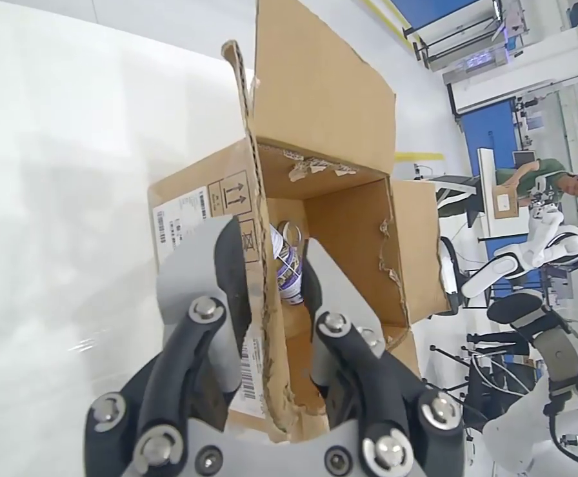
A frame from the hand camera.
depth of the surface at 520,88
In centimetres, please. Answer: Around 471.9 cm
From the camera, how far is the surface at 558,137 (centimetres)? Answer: Around 514.4 cm
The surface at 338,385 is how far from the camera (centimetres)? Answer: Around 8.3 cm
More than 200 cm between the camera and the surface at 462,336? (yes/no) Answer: Yes
